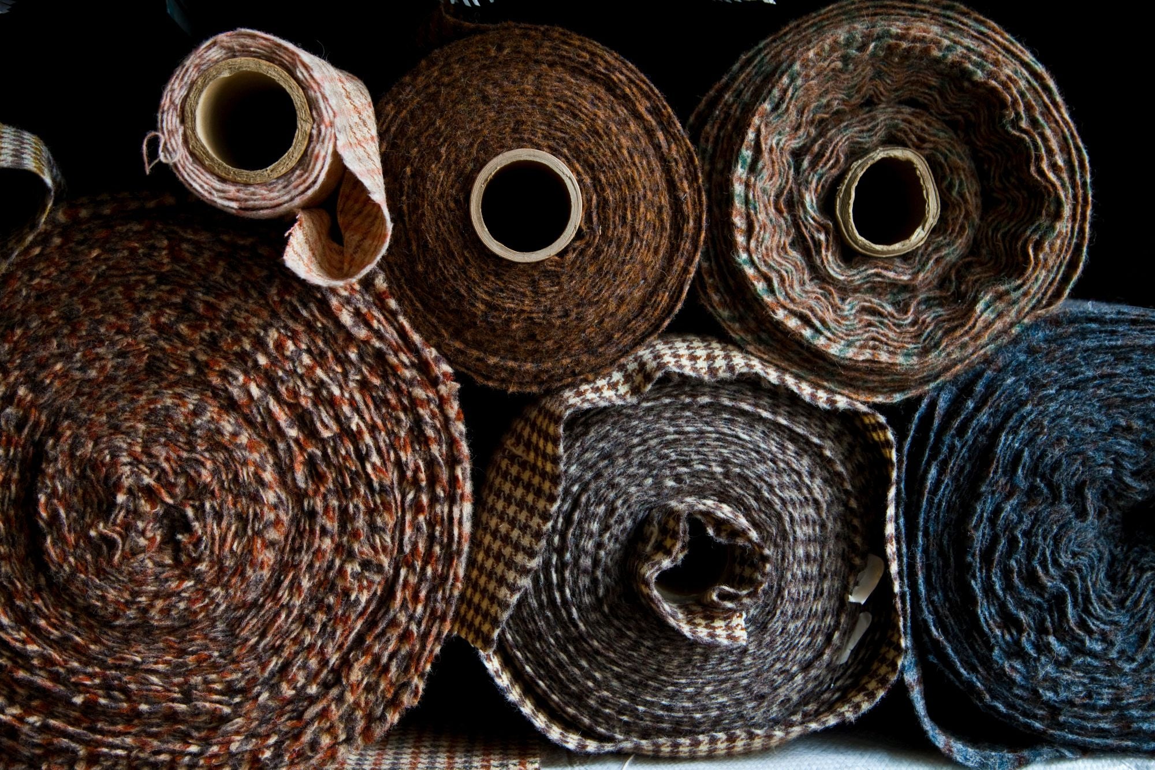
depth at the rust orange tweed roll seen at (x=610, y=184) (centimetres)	51.0
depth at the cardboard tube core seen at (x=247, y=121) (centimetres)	50.5
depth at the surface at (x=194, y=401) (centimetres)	47.8
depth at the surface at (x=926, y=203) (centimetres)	53.8
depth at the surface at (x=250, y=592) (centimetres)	48.6
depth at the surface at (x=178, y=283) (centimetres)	47.9
